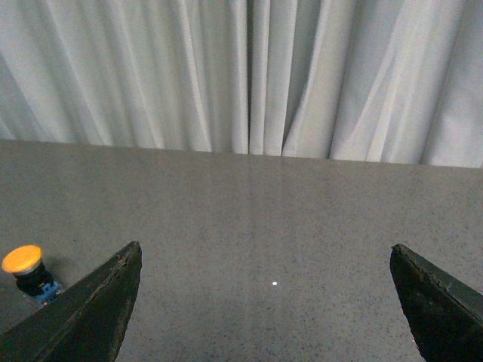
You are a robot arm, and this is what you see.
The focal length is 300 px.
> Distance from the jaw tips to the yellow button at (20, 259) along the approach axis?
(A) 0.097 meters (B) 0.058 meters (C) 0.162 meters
(C)
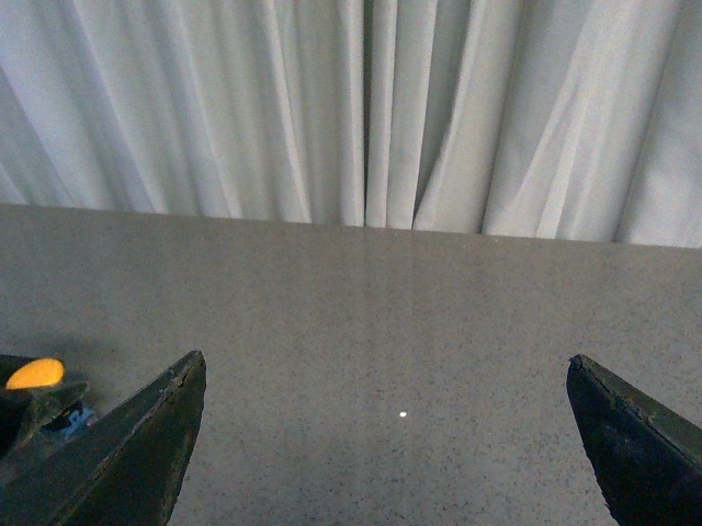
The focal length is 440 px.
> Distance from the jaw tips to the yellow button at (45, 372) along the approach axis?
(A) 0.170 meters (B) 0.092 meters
(A)
